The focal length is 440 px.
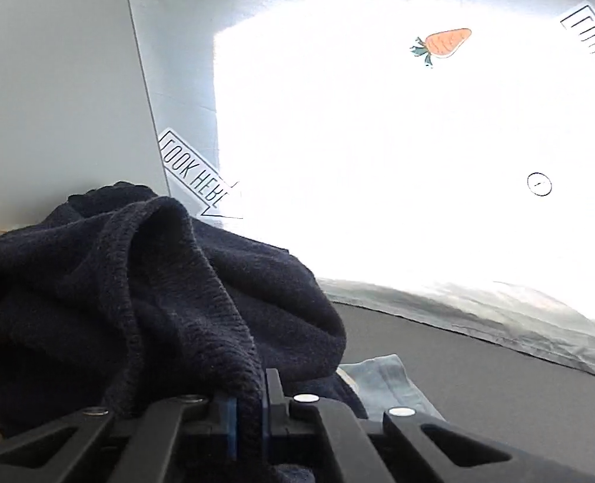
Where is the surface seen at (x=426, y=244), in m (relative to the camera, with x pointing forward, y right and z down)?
(0.529, 0.160, 0.002)

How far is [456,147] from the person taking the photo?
459 mm

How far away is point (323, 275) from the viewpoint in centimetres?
59.0

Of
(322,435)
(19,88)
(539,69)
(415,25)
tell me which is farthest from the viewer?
(415,25)

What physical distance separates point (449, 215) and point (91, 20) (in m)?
0.46

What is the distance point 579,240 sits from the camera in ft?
1.40

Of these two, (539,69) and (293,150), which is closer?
(539,69)

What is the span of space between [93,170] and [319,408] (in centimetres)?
39.9

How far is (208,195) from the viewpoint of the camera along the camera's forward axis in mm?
559

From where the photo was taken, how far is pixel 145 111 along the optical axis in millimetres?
473

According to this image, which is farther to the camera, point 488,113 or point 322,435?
point 488,113

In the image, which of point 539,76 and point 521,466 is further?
point 539,76

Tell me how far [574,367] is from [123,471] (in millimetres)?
524

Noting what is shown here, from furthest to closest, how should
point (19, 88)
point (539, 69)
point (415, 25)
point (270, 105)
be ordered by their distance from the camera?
point (270, 105), point (415, 25), point (539, 69), point (19, 88)

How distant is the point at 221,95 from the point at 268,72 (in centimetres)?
6.6

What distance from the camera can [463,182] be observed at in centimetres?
47.5

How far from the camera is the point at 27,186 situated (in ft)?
1.12

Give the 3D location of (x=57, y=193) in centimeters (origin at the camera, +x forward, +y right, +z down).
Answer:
(37.5, -22.8, -4.9)

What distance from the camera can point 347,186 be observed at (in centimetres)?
53.6

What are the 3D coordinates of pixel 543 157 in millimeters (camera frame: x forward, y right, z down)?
(412, 264, -93)

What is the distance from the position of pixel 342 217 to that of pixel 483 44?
0.28m

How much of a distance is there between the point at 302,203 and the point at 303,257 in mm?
77

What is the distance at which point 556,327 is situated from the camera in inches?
18.24
